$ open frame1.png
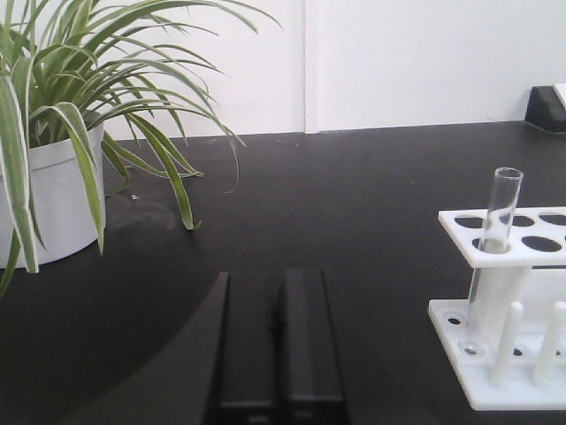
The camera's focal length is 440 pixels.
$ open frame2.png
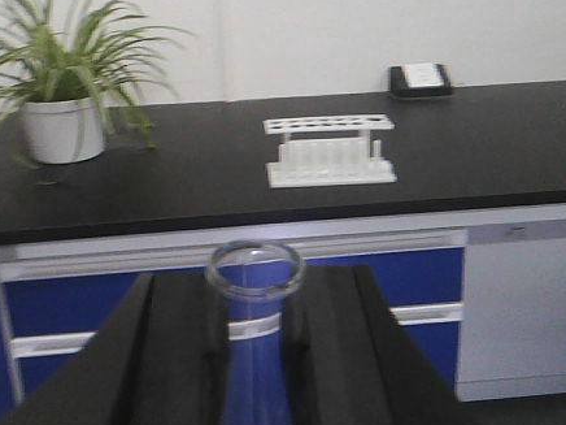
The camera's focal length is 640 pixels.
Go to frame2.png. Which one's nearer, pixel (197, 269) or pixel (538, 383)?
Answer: Should be pixel (197, 269).
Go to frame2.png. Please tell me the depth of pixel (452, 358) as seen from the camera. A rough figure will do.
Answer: It's about 120 centimeters away.
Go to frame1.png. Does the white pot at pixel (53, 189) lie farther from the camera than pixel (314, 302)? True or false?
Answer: True.
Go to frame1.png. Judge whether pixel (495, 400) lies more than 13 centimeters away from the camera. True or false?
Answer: True.
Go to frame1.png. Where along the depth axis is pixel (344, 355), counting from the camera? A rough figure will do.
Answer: Somewhere near 8 centimeters.
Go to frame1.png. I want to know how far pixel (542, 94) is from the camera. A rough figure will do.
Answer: The camera is 83 centimeters from pixel (542, 94).
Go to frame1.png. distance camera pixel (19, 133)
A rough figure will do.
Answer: It's roughly 29 centimeters from the lens.
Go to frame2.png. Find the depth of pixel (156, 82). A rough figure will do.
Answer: Maybe 161 centimeters.
